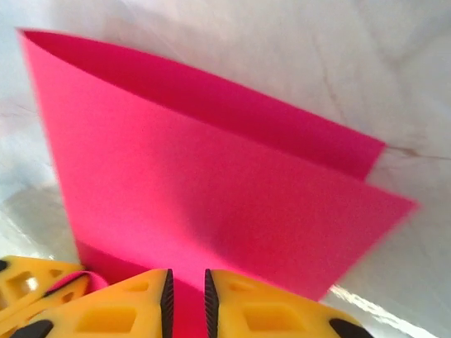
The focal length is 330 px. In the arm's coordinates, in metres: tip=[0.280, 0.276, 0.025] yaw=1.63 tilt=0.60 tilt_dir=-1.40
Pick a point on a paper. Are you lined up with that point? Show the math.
Paper: pixel (190, 172)
Spot straight below the gripper: (210, 259)
Gap right in the picture ≈ -0.006 m
Gap up in the picture ≈ 0.030 m
Picture right, in the arm's axes = (cos(yaw), sin(yaw)) = (cos(1.63), sin(1.63)) = (-0.059, 0.998)
Picture up, in the arm's axes = (-sin(yaw), cos(yaw)) = (-0.998, -0.059)
Move = gap right × picture right + gap up × picture up = -0.006 × (-0.059, 0.998) + 0.030 × (-0.998, -0.059) = (-0.030, -0.008) m
Target = tip + move = (0.280, 0.276) + (-0.030, -0.008) = (0.250, 0.268) m
Length of the move = √((-0.030)² + (-0.008)²) = 0.031 m
Lined up (within 0.02 m)? 0.031 ≥ 0.02, so no
